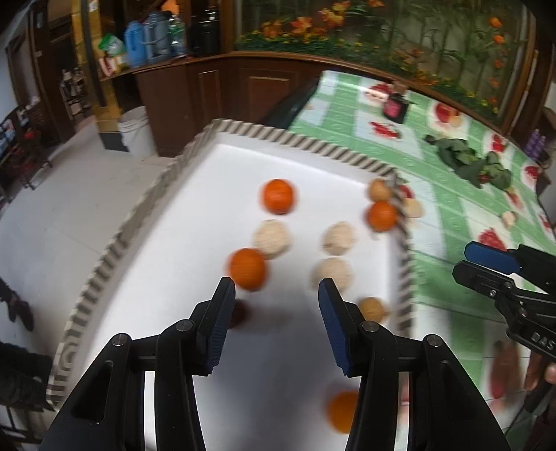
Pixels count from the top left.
How far off is the surface at (331, 202) from whoever took this picture? Tell me briefly.
Close to 0.229 m.
Give the 3D distance separating the surface at (331, 202) and the surface at (200, 89). Tell me briefly.
About 1.278 m apart.
how much further is the surface at (436, 70) than the surface at (240, 325) from the cam
Answer in a sentence.
The surface at (436, 70) sits 0.648 m further back.
When you look at this picture and think about how far things are from the camera, which would you say is nearer, the surface at (208, 99) or the surface at (171, 337)? Answer in a sentence.
The surface at (171, 337) is in front.
Find the depth of the surface at (163, 136). Answer in a sentence.
Its depth is about 1.359 m.
